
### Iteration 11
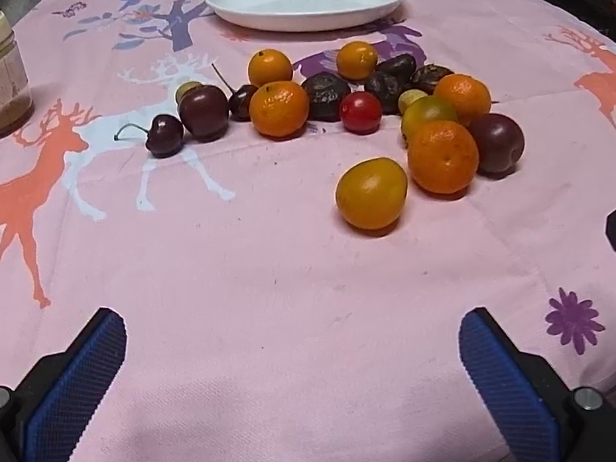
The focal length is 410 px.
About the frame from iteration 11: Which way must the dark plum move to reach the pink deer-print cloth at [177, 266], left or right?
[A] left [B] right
A

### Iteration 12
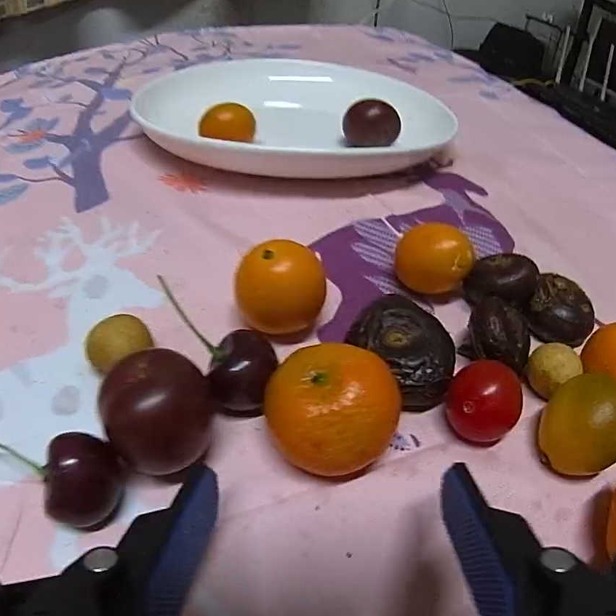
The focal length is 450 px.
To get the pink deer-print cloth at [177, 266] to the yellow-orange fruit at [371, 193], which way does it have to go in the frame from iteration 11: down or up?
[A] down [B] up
B
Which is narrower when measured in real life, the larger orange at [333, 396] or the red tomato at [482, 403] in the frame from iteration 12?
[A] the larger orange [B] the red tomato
B
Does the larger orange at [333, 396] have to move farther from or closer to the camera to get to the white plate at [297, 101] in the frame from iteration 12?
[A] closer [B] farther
B
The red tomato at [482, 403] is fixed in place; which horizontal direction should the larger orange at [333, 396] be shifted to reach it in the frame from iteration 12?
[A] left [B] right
B
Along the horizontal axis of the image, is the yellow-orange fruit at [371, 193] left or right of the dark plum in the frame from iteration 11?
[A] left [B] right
A
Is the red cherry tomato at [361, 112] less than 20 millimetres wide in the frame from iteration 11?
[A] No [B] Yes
A
